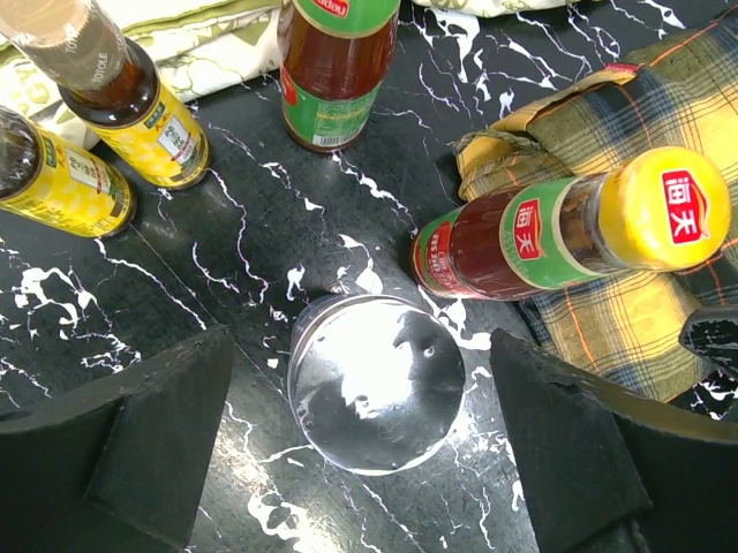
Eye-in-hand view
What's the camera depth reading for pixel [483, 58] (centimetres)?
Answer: Around 31.0 cm.
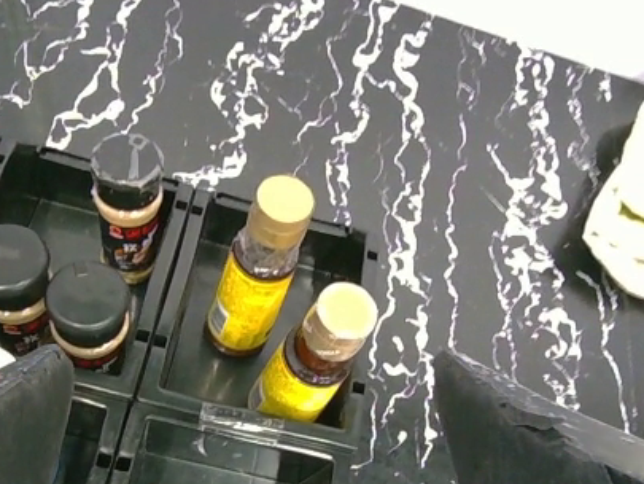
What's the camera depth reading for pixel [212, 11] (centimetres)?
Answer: Around 58.0 cm.
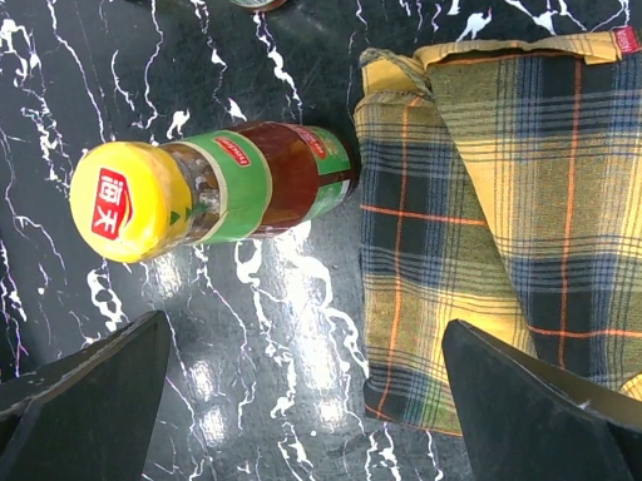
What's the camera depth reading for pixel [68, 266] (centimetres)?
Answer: Around 37.9 cm.
